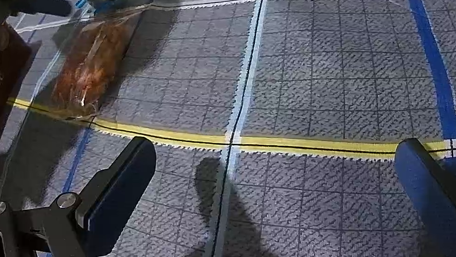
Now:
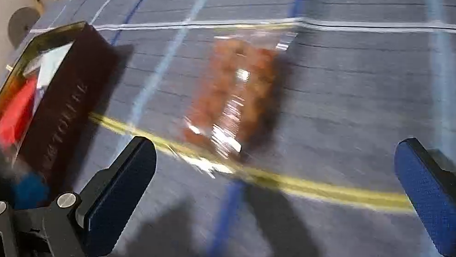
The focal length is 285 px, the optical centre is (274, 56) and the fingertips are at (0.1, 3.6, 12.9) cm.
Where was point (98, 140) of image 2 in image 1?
[10, 118]
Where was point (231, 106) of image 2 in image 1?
[83, 72]
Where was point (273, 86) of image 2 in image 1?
[118, 55]
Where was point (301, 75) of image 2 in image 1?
[144, 46]
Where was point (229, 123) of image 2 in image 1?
[79, 85]
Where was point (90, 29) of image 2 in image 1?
[11, 30]
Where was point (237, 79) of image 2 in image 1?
[90, 52]
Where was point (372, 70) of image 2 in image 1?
[198, 36]
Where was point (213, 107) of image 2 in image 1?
[73, 76]
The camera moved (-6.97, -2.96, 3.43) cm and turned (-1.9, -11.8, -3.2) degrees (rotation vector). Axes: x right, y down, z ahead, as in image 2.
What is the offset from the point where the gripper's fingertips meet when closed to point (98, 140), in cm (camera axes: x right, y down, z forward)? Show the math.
Same point in image 1: (10, 118)
Lens distortion: noticeable, but triangulation still works here
Without the rotation = (10, 118) rotated by (1.9, 11.8, 3.2) degrees = (101, 89)
Parallax in y = 89 - 140 = -51 px
Pixels from centre = 89 - 56 = 33 px
Depth = (focal length × move down - pixels from centre × move ahead) / parallax = (285 × (-2.96) - 33 × 3.43) / (-51) = (-843.6 - 113.19) / (-51) = -956.79 / (-51) = 18.8 cm
Right of the camera ≈ -14.1 cm
Down from the camera ≈ 6.7 cm
Offset = (right, down, depth) - fingertips = (-14.1, 6.7, 18.8) - (0.1, 3.6, 12.9) = (-14.2, 3.1, 5.9) cm
If I closed now, would that point be between the fingertips? no
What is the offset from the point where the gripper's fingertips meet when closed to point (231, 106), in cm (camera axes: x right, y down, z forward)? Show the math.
Same point in image 1: (83, 72)
Lens distortion: too large to triangulate
Estimated depth ≈ 15.0 cm
Right of the camera = (x - centre x) × depth / focal length = (231 - 274) × 15.0 / 285 = -2.3 cm
Down from the camera = (y - centre y) × depth / focal length = (106 - 56) × 15.0 / 285 = 2.6 cm
Offset = (right, down, depth) - fingertips = (-2.3, 2.6, 15.0) - (0.1, 3.6, 12.9) = (-2.4, -1.0, 2.1) cm
If I closed now, would that point be between the fingertips? no
